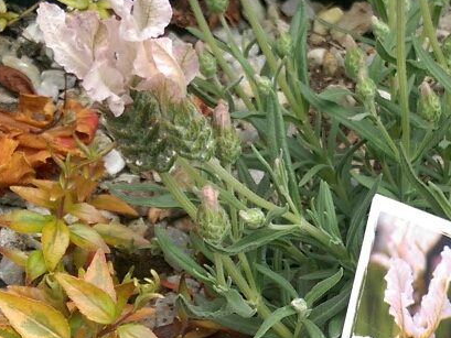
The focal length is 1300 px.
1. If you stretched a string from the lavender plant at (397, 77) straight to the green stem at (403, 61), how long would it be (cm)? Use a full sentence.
Measured in 3D, the distance from the lavender plant at (397, 77) to the green stem at (403, 61) is 4.3 centimetres.
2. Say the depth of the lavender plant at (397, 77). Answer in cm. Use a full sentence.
From the lens, the lavender plant at (397, 77) is about 57.4 centimetres away.
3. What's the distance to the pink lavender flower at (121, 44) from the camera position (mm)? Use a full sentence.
The camera is separated from the pink lavender flower at (121, 44) by 454 millimetres.
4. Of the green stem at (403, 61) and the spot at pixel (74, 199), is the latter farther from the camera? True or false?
True.
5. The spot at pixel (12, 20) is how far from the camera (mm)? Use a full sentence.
Relative to the camera, the spot at pixel (12, 20) sits at a depth of 800 millimetres.
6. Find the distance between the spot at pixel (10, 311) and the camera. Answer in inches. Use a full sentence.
Seen from the camera, the spot at pixel (10, 311) lies at a depth of 20.3 inches.
